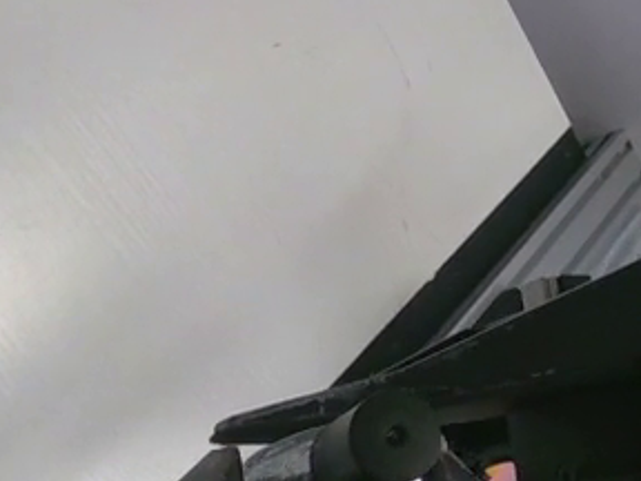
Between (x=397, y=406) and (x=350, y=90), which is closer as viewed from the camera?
(x=397, y=406)

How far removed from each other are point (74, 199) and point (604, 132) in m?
0.49

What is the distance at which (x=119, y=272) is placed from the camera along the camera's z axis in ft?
1.52

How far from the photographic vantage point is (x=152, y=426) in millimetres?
459

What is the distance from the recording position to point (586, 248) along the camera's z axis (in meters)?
0.70

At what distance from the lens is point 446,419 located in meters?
0.18

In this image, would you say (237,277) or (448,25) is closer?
(237,277)

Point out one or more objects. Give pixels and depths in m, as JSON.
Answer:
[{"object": "cap", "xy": [372, 444], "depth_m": 0.134}]

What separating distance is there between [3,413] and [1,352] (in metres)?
0.03

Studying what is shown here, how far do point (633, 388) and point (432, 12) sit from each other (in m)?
0.50

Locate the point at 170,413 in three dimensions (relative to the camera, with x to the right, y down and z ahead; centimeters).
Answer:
(-8.1, 9.3, 46.7)

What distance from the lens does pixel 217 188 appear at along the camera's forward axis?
510mm

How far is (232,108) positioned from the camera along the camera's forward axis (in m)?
0.53

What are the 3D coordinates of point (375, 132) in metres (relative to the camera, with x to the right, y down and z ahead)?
(0.036, -0.069, 0.591)

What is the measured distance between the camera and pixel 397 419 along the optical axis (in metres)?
0.14

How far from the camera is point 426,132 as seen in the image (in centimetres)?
61.9

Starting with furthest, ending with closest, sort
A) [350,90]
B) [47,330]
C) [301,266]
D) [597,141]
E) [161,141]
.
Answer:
[597,141] → [350,90] → [301,266] → [161,141] → [47,330]

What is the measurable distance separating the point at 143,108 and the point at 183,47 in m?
0.05
